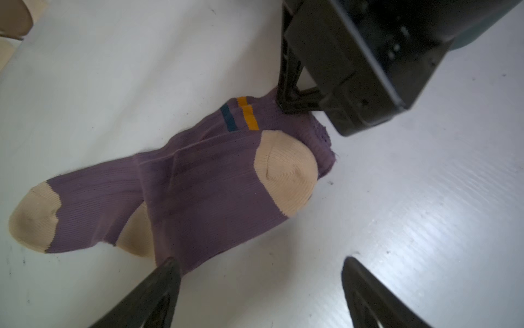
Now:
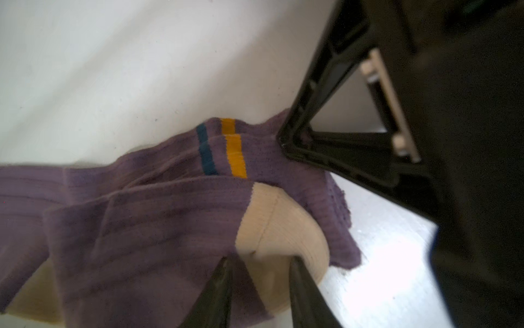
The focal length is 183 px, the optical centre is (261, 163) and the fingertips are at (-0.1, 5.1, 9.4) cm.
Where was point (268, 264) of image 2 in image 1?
[277, 180]
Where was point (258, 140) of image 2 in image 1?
[264, 106]
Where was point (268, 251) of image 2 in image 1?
[275, 170]
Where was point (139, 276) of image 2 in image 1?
[196, 203]
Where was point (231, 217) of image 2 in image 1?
[249, 154]
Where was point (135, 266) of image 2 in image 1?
[194, 195]
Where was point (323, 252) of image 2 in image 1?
[312, 162]
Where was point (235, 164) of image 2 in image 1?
[250, 122]
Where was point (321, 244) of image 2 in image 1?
[310, 157]
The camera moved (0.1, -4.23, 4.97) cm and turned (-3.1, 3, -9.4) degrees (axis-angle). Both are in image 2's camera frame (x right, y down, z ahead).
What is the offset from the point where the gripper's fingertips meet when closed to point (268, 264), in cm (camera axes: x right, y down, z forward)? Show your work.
Match in image 1: (277, 180)
Lens distortion: small
Corrected for the turn = (277, 180) rotated by (3.1, -3, 9.4) degrees = (265, 172)
Shift in y = 172 − 264 = -92 px
Pixels from centre = 172 − 163 = 9 px
Depth = (focal length × move down − pixels from centre × move ahead) / shift = (183 × (-4.23) − 9 × 4.97) / (-92) = (-774.09 − 44.73) / (-92) = -818.82 / (-92) = 8.9 cm
Right of the camera ≈ 0.3 cm
Down from the camera ≈ 4.6 cm
From the fingertips = (right, down, depth) − fingertips = (0.3, 4.6, 8.9) − (-0.1, 5.1, 9.4) = (0.4, -0.5, -0.5) cm
Is that point where the fingertips would close? yes
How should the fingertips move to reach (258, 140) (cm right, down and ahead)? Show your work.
Match in image 1: (264, 106)
Lens distortion: small
Corrected for the turn = (264, 106) rotated by (3.1, -3, 9.4) degrees = (265, 96)
Shift in y = 96 − 140 = -44 px
Pixels from centre = 96 − 163 = -67 px
Depth = (focal length × move down − pixels from centre × move ahead) / shift = (183 × (-4.23) − (-67) × 4.97) / (-44) = (-774.09 − (-332.99)) / (-44) = -441.1 / (-44) = 10.0 cm
Right of the camera = (x − centre x) × depth / focal length = (258 − 261) × 10.0 / 183 = -0.2 cm
Down from the camera = (y − centre y) × depth / focal length = (140 − 163) × 10.0 / 183 = -1.3 cm
From the fingertips = (right, down, depth) − fingertips = (-0.2, -1.3, 10.0) − (-0.1, 5.1, 9.4) = (-0.1, -6.4, 0.6) cm
Is that point where the fingertips would close? no
